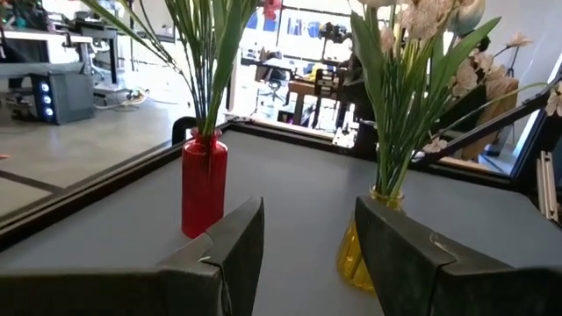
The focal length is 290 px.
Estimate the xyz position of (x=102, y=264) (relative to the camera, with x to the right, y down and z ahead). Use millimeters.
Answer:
(-192, 110, 298)

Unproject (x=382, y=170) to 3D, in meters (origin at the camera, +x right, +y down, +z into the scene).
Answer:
(0.102, 0.010, 0.293)

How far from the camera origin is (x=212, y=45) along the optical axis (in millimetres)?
289

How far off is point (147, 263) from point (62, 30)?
12.529 ft

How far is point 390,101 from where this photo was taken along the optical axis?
24.9cm

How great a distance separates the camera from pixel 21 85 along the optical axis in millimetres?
2817

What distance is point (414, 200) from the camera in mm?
539

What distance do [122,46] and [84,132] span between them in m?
2.04

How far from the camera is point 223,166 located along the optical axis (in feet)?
1.13

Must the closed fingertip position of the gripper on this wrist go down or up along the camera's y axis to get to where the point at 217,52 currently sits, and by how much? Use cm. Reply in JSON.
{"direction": "up", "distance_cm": 12.7}

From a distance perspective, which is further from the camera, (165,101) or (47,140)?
(165,101)

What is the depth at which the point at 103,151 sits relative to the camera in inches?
97.51

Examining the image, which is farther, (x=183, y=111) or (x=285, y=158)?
(x=183, y=111)

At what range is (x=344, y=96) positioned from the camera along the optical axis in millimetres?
553

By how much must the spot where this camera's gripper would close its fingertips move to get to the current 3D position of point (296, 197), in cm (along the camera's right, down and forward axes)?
(1.1, 4.5, 38.0)

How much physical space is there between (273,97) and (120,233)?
4115 mm

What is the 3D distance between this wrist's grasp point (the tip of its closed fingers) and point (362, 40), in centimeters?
14.5

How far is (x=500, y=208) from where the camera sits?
0.56 meters

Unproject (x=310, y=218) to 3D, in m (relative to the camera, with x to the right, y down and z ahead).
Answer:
(0.041, 0.088, 0.436)

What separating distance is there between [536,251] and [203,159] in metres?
0.51

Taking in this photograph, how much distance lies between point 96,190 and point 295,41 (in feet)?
14.12

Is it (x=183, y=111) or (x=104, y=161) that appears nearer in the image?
(x=104, y=161)

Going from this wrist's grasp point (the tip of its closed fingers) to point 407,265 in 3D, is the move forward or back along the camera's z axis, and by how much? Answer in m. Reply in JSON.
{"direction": "back", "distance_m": 0.041}

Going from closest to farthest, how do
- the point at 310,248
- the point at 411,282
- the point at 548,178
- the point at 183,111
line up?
1. the point at 411,282
2. the point at 310,248
3. the point at 548,178
4. the point at 183,111

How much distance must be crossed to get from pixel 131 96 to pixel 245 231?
14.829ft

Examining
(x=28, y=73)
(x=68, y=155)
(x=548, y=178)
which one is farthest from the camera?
(x=28, y=73)

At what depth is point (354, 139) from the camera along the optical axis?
2.566 ft
